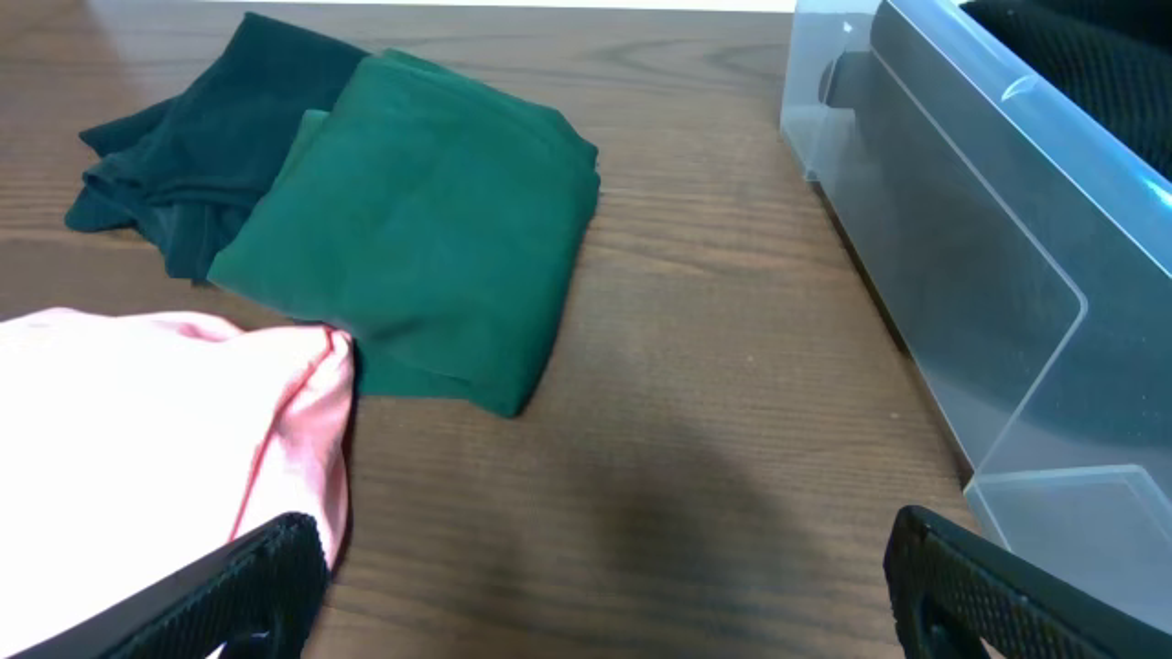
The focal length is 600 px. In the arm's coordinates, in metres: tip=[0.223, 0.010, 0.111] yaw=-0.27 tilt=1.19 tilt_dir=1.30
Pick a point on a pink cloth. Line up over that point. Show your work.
Pink cloth: at (173, 412)
Going straight down, the gripper lands: below the picture
Offset right in the picture: about -0.142 m
Offset up in the picture: about 0.074 m
Picture right, in the arm's axes = (cos(yaw), sin(yaw)) = (cos(-0.27), sin(-0.27)) = (0.964, -0.267)
Picture up, in the arm's axes = (-sin(yaw), cos(yaw)) = (0.267, 0.964)
Move = offset right * picture right + offset up * picture up = -0.142 * (0.964, -0.267) + 0.074 * (0.267, 0.964) = (-0.117, 0.109) m
New position = tip + move = (0.223, 0.010) + (-0.117, 0.109) = (0.106, 0.119) m
Length of the move = sqrt((-0.117)^2 + 0.109^2) = 0.160 m
Lined up before moving (within 0.02 m)? 0.160 >= 0.02, so no
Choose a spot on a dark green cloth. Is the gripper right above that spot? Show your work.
Dark green cloth: at (409, 240)
Going straight down, the gripper lands: below the picture
Offset right in the picture: about -0.073 m
Offset up in the picture: about 0.147 m
Picture right, in the arm's axes = (cos(yaw), sin(yaw)) = (cos(-0.27), sin(-0.27)) = (0.964, -0.267)
Picture up, in the arm's axes = (-sin(yaw), cos(yaw)) = (0.267, 0.964)
Move = offset right * picture right + offset up * picture up = -0.073 * (0.964, -0.267) + 0.147 * (0.267, 0.964) = (-0.031, 0.161) m
New position = tip + move = (0.223, 0.010) + (-0.031, 0.161) = (0.192, 0.171) m
Length of the move = sqrt((-0.031)^2 + 0.161^2) = 0.164 m
Lined up (within 0.02 m)? 0.164 >= 0.02, so no
